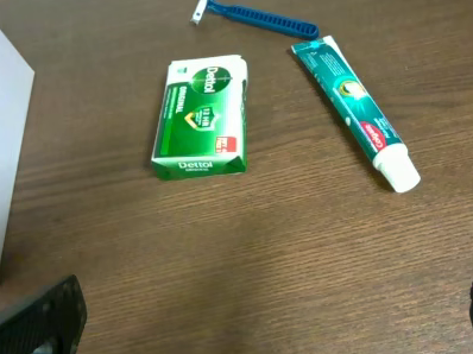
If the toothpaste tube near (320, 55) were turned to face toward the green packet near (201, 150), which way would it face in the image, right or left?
left

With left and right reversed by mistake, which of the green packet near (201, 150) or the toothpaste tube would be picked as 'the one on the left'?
the toothpaste tube

